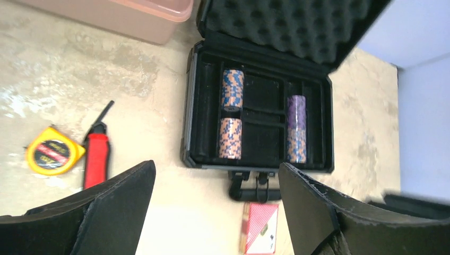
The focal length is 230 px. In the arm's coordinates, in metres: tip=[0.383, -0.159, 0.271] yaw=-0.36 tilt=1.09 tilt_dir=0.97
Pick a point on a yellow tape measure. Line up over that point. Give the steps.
Yellow tape measure: at (53, 153)
Going straight down, the gripper lands at: (157, 170)
Error right in the picture ≈ -0.140 m
Error up in the picture ≈ 0.020 m
Picture right, in the arm's axes = (cos(yaw), sin(yaw)) = (cos(-0.36), sin(-0.36)) = (0.936, -0.352)
Picture up, in the arm's axes = (-sin(yaw), cos(yaw)) = (0.352, 0.936)
Move = error right × picture right + error up × picture up = -0.140 × (0.936, -0.352) + 0.020 × (0.352, 0.936) = (-0.124, 0.068) m
Target = tip + move = (0.383, -0.159) + (-0.124, 0.068) = (0.259, -0.091) m
Length of the move = √((-0.124)² + 0.068²) = 0.141 m
Lined up to begin with (within 0.02 m)? 0.141 ≥ 0.02, so no
